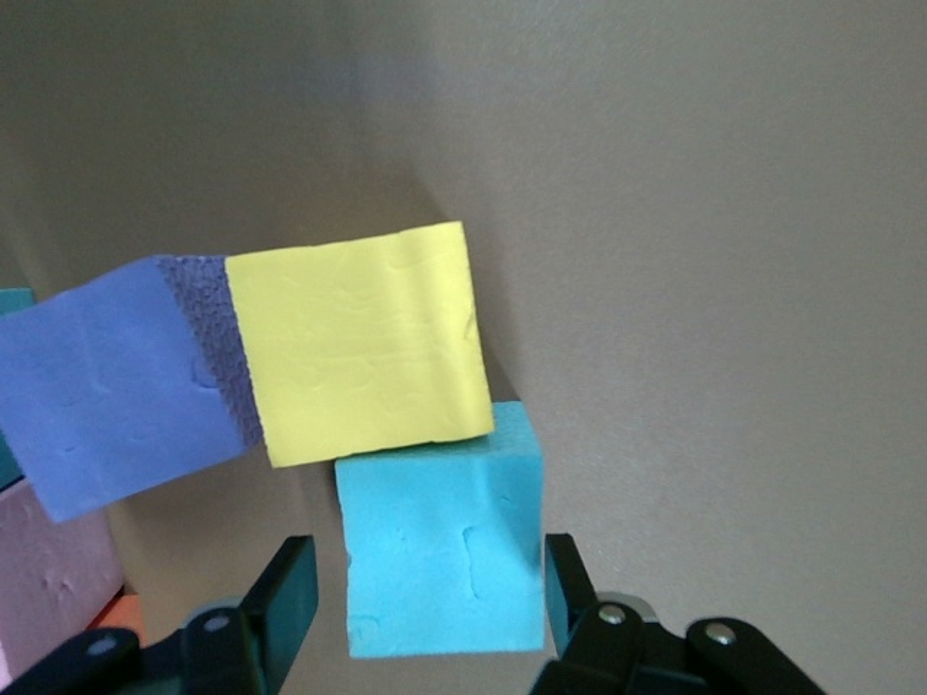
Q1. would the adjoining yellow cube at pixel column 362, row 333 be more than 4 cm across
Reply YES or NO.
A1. YES

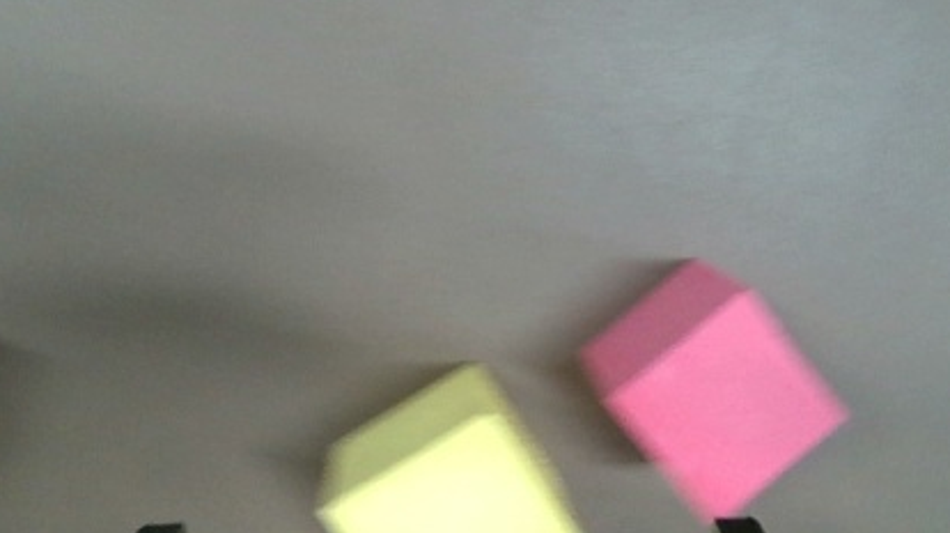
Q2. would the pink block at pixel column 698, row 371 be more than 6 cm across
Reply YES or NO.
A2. YES

